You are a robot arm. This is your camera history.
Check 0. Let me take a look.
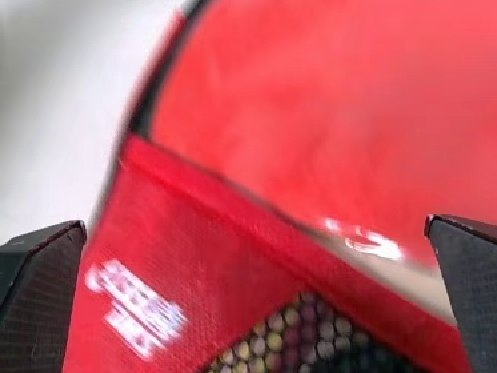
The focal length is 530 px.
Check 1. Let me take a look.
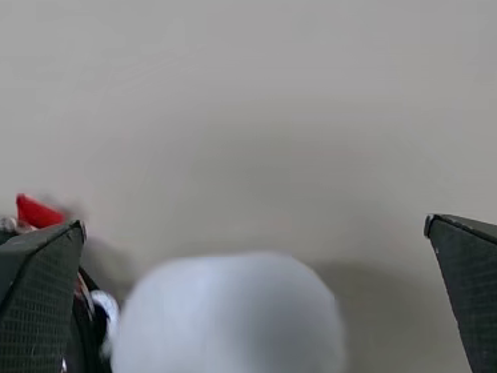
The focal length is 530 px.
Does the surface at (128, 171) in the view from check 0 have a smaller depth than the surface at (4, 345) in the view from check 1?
no
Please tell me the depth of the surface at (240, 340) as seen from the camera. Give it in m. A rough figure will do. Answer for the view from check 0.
0.13 meters
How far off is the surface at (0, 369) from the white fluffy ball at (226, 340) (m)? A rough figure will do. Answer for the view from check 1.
0.08 meters
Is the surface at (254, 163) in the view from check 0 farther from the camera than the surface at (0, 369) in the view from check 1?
yes
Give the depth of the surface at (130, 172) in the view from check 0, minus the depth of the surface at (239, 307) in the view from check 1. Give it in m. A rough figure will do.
0.03 meters
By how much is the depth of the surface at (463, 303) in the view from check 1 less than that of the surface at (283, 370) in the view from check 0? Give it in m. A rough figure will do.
0.03 meters
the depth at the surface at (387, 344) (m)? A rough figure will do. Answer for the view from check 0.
0.12 meters
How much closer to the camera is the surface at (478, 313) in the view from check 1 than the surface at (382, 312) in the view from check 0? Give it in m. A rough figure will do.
0.04 meters
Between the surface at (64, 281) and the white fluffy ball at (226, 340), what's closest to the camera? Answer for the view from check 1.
the surface at (64, 281)
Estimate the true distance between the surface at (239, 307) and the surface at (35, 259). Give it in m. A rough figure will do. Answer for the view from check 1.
0.07 meters
